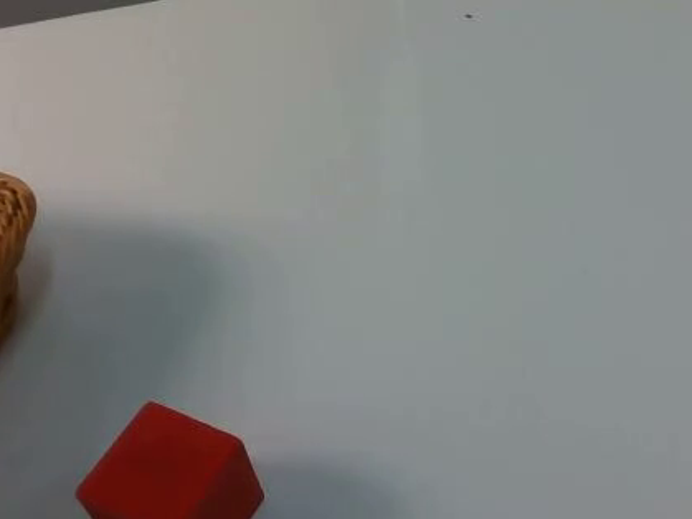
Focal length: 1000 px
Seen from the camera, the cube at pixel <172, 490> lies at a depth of 39 cm.
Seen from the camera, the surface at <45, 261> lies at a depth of 57 cm.
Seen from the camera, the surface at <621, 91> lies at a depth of 59 cm.
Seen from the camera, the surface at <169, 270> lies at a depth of 55 cm.
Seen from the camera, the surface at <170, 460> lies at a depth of 40 cm.
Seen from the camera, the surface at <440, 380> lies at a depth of 47 cm.
